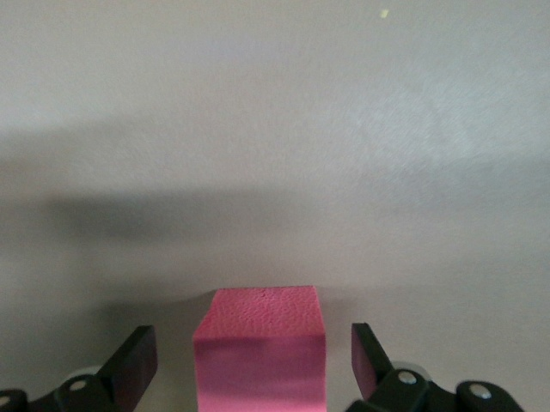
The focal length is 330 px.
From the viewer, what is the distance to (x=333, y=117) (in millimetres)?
188

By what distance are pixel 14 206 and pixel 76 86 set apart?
8.2 cm

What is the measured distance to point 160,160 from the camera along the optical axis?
0.194 m

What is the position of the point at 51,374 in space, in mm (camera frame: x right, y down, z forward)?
(-144, 107, 211)

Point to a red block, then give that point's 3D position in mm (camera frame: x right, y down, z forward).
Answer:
[260,348], at (-7, 59, 140)

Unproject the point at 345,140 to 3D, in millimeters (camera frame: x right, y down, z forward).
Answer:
(39, -38, 190)

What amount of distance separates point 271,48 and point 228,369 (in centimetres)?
16.5

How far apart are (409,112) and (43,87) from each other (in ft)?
0.693

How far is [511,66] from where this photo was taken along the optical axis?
0.599ft

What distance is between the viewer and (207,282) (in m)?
0.202

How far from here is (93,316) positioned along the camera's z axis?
206mm

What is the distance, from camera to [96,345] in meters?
0.207

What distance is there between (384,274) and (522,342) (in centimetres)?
9.5

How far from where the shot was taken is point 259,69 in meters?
0.187

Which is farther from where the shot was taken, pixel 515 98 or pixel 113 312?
pixel 113 312

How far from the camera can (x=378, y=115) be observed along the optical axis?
0.616ft
